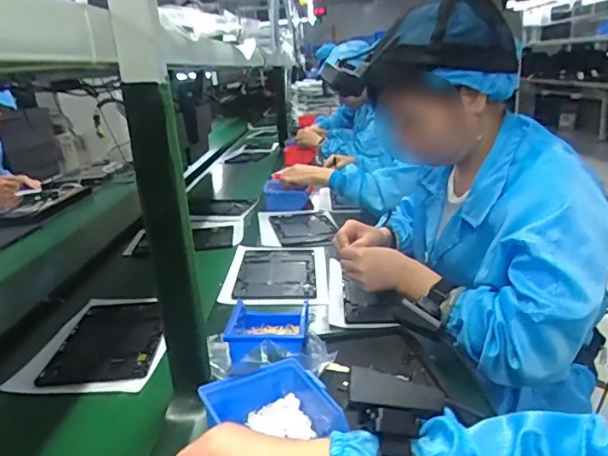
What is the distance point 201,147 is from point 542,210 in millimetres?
1562

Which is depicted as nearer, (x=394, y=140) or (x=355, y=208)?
(x=394, y=140)

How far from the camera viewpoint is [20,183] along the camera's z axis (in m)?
1.813

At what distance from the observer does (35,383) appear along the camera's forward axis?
0.688m

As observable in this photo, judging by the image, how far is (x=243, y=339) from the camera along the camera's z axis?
0.641 metres

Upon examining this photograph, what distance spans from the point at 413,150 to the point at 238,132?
204.9 centimetres

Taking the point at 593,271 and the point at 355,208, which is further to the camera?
the point at 355,208

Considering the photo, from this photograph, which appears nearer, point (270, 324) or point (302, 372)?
point (302, 372)

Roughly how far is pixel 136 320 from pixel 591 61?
254.5 centimetres

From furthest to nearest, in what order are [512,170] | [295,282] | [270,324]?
[295,282]
[270,324]
[512,170]

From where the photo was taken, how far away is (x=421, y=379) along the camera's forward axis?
64.6cm

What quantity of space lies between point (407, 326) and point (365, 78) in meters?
0.367

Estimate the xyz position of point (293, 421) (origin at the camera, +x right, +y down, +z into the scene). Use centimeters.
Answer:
(-1.2, 22.5, 58.1)

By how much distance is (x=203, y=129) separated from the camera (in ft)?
6.351

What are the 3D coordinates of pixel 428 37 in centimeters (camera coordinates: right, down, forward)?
(15.8, -24.2, 63.4)

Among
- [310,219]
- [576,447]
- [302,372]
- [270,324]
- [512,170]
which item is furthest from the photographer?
[310,219]

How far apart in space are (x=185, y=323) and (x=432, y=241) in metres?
0.458

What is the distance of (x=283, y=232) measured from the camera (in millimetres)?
1231

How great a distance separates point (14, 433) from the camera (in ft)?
2.649

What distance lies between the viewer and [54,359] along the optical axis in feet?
2.459

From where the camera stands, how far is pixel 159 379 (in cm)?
65.4

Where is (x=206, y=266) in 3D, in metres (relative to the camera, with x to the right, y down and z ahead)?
(-0.221, 0.088, 1.138)

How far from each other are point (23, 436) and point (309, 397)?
0.532 meters
